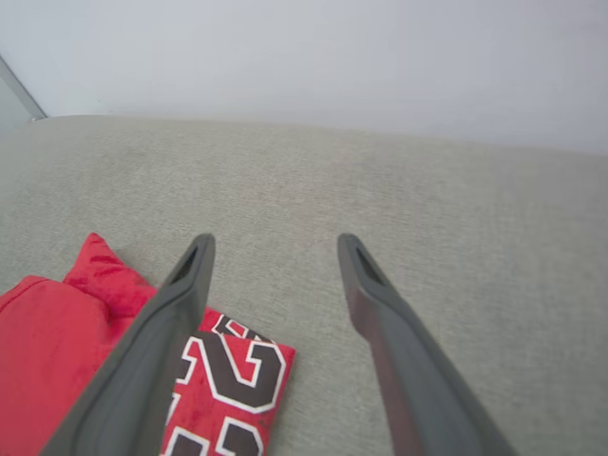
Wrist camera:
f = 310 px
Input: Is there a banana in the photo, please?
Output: No, there isn't
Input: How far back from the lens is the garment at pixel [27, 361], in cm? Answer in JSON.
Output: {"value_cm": 17.0}
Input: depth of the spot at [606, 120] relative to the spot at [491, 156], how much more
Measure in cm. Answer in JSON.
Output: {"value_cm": 11.0}
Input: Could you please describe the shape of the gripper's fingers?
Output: Long, with rounded tips
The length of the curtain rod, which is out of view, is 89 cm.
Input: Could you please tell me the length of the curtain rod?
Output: The curtain rod is 89 cm long.
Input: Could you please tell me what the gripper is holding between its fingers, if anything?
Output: Nothing
